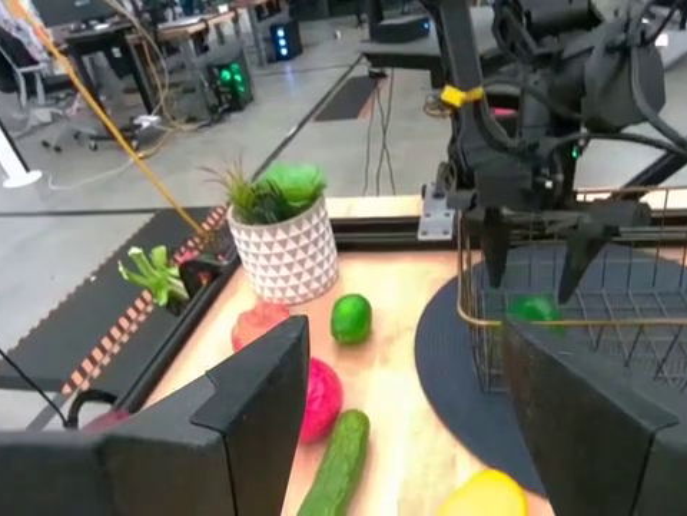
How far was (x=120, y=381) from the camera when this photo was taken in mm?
1769

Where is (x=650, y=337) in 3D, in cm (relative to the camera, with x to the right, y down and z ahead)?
(32.7, 8.5, 47.8)

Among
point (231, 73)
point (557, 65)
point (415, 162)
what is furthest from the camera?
point (231, 73)

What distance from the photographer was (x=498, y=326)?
36.6cm

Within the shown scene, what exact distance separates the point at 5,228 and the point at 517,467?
3.825 metres

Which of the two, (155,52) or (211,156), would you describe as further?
(155,52)

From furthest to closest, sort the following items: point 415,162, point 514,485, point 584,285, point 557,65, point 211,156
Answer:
point 211,156 > point 415,162 > point 584,285 > point 557,65 > point 514,485

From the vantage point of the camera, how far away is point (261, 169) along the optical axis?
3.445 m

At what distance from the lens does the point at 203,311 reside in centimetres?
64.6

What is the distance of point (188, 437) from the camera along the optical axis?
0.186 ft

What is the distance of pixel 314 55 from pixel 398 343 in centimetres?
612.1

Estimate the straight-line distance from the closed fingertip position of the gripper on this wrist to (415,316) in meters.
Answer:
0.473

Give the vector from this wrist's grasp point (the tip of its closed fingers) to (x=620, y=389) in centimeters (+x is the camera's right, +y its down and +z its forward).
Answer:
(2.7, 0.0, -4.1)

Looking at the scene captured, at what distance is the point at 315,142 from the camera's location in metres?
3.765

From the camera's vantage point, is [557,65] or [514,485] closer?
[514,485]

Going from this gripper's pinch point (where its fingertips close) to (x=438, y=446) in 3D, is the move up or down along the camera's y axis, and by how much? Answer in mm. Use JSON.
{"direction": "down", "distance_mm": 153}

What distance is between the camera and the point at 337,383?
44.5 centimetres

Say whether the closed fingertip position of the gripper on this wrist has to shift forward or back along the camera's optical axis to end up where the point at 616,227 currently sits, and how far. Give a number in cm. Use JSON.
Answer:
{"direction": "forward", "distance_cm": 25.2}

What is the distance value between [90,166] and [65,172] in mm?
225

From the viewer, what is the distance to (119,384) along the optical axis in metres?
1.764

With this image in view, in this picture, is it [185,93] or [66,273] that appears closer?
[66,273]

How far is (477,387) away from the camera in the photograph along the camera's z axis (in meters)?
0.463

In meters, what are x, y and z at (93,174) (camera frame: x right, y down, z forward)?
(-2.092, -0.702, 3.959)

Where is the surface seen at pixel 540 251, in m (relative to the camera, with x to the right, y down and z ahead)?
(0.274, -0.009, 0.634)

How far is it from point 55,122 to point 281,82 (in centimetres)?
245.7

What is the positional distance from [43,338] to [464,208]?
2206 millimetres

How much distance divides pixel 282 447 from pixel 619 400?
2.21 inches
